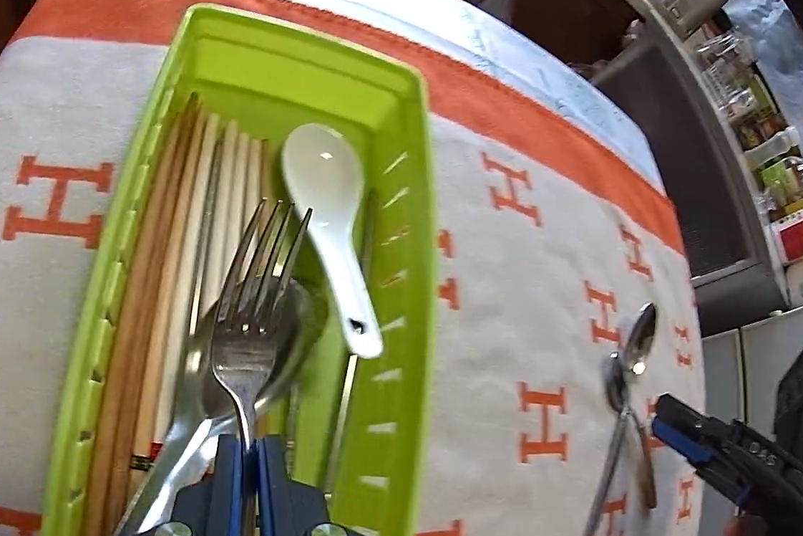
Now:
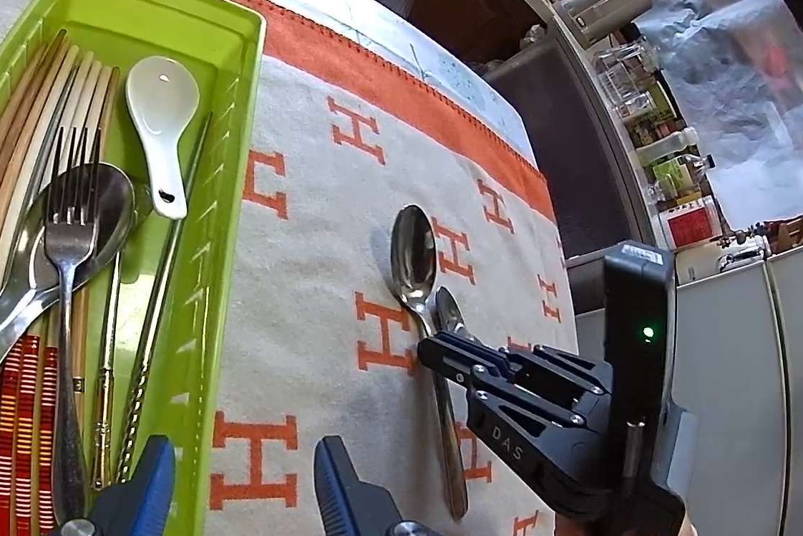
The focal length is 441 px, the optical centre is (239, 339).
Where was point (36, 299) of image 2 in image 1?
[212, 434]
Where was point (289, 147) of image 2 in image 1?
[454, 222]
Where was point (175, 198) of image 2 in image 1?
[367, 326]
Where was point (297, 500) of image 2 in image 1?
out of view
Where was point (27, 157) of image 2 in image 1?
[182, 261]
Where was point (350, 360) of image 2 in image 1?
[513, 454]
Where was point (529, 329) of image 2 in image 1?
[667, 386]
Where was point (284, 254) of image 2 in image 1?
[457, 351]
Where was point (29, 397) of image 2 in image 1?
hidden
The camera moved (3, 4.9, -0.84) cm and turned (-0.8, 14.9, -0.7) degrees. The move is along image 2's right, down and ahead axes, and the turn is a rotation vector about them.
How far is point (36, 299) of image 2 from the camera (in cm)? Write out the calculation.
Same point in image 1: (212, 434)
Lens distortion: too large to triangulate
Estimated depth ≈ 15.8 cm
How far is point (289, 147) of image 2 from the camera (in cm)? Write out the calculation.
Same point in image 1: (454, 222)
Lens distortion: too large to triangulate
Estimated depth ≈ 25.0 cm
